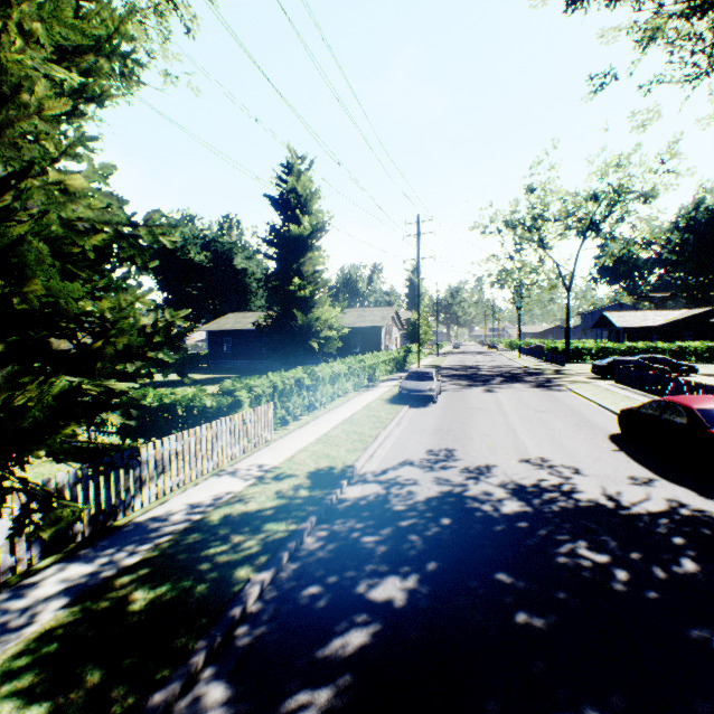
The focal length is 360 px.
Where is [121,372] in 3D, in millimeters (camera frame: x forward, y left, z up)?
(5353, 3527, -221)

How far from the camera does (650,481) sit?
827 cm

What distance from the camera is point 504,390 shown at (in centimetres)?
2256

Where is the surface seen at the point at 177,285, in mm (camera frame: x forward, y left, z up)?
(47818, 24032, 9535)

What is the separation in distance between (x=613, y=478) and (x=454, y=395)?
40.2 ft

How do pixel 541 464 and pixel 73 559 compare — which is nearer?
pixel 73 559

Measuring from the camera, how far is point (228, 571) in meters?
5.11

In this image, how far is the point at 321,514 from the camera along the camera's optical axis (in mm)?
6873

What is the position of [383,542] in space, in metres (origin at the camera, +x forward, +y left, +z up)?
(5.98, -0.43, -3.09)

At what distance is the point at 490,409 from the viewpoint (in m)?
16.7

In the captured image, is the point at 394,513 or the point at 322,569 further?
the point at 394,513

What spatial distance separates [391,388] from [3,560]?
19383mm

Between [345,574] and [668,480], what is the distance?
26.5 feet

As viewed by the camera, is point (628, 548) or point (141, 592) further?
point (628, 548)

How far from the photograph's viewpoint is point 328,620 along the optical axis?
4342mm

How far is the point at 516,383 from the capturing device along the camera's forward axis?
25.6 meters

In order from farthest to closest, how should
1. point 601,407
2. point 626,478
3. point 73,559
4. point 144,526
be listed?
point 601,407 > point 626,478 > point 144,526 > point 73,559

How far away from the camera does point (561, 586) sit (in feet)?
15.9

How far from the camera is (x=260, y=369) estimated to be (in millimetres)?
39150

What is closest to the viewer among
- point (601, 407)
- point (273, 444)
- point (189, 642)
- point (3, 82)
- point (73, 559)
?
point (189, 642)

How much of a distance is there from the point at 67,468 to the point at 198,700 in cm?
887

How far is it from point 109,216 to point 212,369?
38.0 metres

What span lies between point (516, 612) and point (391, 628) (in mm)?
1573
